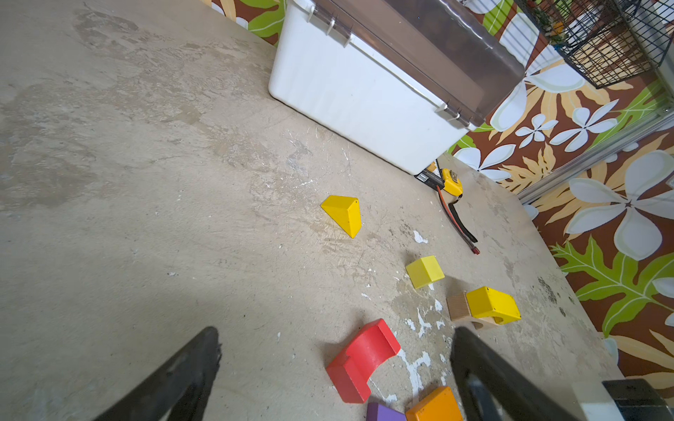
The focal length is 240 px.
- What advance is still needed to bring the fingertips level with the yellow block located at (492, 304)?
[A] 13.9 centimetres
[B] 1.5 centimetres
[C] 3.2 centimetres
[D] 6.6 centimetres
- A
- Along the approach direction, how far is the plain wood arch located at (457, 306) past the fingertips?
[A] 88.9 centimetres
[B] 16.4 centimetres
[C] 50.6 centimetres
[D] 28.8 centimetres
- B
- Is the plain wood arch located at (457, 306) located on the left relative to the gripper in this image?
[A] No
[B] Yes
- A
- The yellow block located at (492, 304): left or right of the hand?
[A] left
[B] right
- B
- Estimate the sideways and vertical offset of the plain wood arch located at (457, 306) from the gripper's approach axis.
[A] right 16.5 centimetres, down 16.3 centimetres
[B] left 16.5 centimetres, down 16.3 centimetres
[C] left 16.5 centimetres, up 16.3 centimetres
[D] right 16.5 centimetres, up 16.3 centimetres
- A
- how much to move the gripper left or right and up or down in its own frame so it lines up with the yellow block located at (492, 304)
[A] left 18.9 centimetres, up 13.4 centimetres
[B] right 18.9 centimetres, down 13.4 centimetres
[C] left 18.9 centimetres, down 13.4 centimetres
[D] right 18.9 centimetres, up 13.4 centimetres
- B
